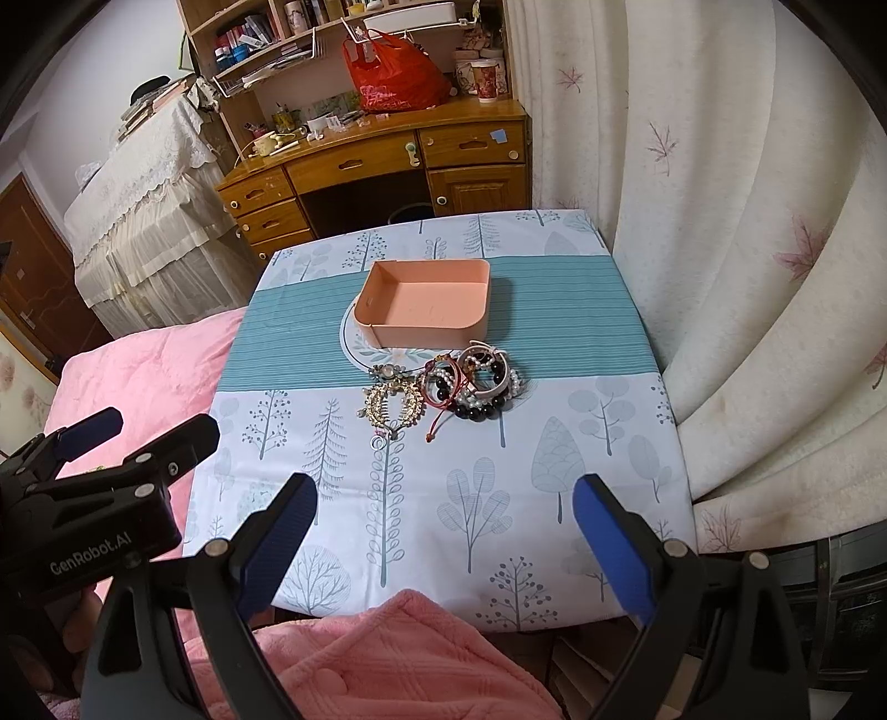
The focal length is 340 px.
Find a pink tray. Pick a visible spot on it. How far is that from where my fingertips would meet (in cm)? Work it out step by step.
Where the fingertips would meet: pixel (447, 474), depth ≈ 12.9 cm
Pink tray: pixel (411, 303), depth ≈ 49.2 cm
Ahead = object depth − fingertip depth = 49.2 − 12.9 = 36.3 cm
Right of the fingertips ≈ -5.1 cm
Down from the fingertips ≈ -15.1 cm
Distance = √(ahead² + right² + down²) = √(36.3² + (-5.1)² + (-15.1)²) = 39.6 cm
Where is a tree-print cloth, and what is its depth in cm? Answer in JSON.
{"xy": [463, 518], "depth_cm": 32.9}
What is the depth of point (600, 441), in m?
0.345
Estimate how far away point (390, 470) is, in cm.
36.8
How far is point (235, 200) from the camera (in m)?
1.025
